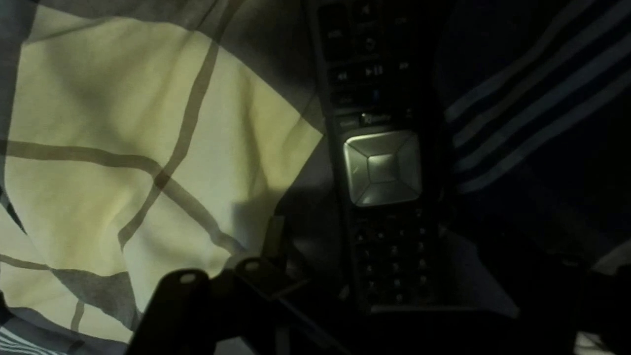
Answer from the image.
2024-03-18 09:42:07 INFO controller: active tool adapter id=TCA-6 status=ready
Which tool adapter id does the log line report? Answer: TCA-6
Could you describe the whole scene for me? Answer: The scene is dim, with light falling mainly on a pale yellowish fabric crossed by darker bands on the left. A dark button-covered device with a shiny square pad lies near the middle, and dark fabric with light stripes is on the right. Black gripper parts reach in from the bottom.
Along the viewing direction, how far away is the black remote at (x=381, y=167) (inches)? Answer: 6.4 in
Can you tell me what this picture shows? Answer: It shows a dark remote control with a silvery square pad, lying on patterned fabric in dim light, with dark gripper parts at the bottom edge.
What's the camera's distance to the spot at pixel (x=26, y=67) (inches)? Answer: 5.7 in
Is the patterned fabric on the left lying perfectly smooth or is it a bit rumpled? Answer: It looks a bit rumpled, with soft creases in it.
